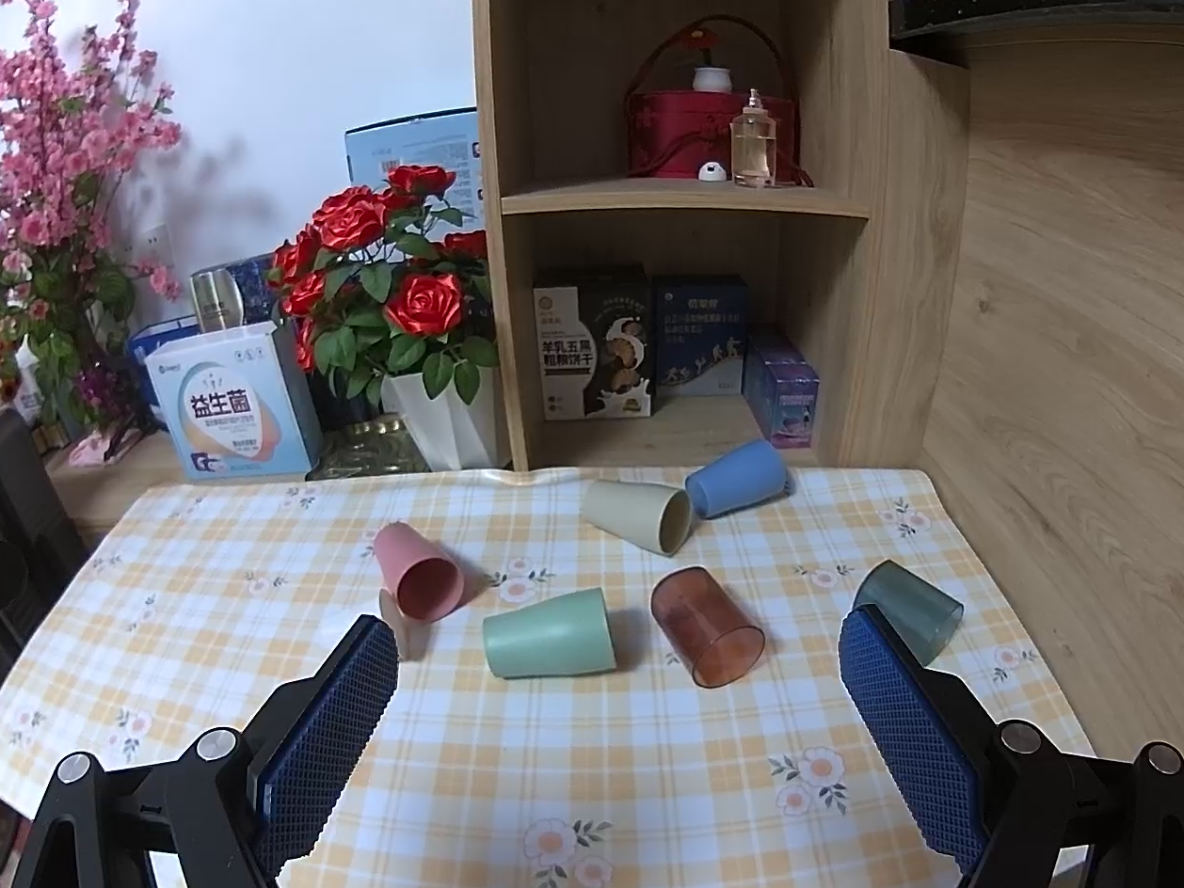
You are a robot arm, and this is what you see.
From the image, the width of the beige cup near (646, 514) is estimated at 6cm.
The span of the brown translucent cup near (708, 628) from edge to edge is 6cm.
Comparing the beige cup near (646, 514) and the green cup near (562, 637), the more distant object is the beige cup.
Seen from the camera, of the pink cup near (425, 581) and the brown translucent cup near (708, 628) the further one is the pink cup.
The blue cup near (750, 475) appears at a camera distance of 66cm.
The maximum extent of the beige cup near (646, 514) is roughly 12cm.
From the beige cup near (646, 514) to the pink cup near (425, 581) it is 24cm.
